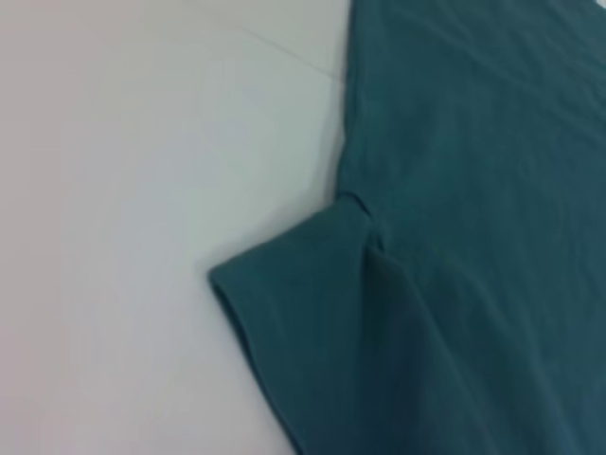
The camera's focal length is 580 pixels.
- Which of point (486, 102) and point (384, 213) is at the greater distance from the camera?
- point (486, 102)
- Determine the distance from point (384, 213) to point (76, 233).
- 0.139 m
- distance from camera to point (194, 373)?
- 0.189 m
